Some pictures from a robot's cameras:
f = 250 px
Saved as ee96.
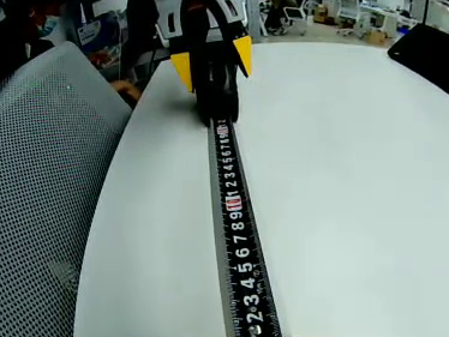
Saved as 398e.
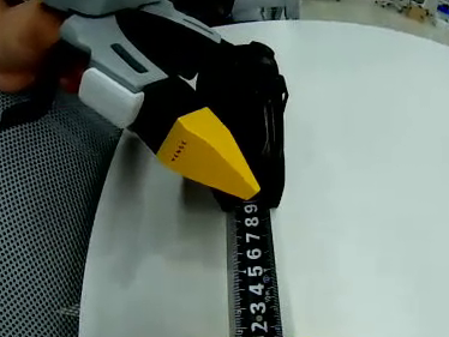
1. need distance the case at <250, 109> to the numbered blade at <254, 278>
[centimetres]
8.6 cm.
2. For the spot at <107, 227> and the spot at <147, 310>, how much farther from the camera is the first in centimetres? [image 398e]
4.4 cm.
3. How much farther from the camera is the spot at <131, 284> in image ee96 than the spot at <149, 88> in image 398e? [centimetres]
4.0 cm.
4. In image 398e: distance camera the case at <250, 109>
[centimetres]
13.2 cm.
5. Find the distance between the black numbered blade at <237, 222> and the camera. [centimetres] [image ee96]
16.7 cm.
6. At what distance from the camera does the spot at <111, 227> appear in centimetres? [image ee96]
19.2 cm.
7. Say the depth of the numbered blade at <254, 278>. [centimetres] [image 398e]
11.2 cm.
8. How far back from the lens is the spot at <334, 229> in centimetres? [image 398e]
14.7 cm.
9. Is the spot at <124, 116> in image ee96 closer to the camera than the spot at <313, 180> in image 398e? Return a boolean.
False
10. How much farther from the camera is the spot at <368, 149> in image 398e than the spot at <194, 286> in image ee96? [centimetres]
3.9 cm.
